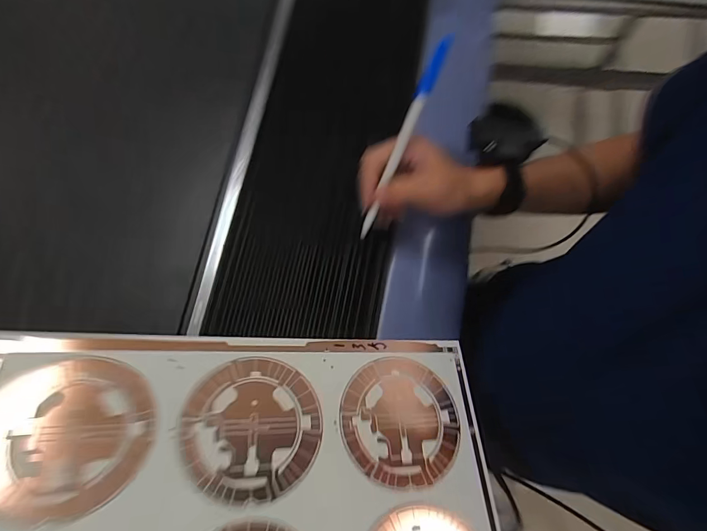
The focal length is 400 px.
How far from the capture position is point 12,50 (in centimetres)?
53.3

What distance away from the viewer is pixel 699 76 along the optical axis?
0.336m

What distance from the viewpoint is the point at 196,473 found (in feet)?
0.796

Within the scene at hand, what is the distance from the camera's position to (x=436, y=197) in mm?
358

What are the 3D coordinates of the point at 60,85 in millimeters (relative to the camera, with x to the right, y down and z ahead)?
(-396, -242, 536)

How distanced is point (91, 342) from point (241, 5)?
19.25 inches

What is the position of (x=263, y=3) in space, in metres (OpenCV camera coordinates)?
(-0.123, -0.359, 0.544)

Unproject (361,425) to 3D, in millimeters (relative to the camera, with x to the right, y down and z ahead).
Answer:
(6, 113, 282)

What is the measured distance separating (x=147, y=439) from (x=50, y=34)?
1.903ft

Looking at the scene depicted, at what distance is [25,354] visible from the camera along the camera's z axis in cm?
25.6

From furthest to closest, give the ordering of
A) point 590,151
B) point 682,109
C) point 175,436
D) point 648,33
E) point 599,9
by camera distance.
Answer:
point 648,33 → point 599,9 → point 590,151 → point 682,109 → point 175,436

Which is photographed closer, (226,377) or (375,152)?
(226,377)

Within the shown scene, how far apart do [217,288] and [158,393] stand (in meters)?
0.171

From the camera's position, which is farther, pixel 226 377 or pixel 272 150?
pixel 272 150

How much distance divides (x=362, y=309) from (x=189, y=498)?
9.12 inches

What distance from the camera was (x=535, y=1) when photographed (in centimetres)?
72.7

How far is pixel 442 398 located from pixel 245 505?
15.5 centimetres

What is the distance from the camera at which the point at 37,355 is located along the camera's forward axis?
0.843 ft

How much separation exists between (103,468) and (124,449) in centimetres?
1.3

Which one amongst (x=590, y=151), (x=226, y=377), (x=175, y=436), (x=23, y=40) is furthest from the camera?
(x=23, y=40)

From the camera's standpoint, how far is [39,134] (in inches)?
20.94

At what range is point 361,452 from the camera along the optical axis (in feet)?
0.903

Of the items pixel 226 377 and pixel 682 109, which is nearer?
pixel 226 377
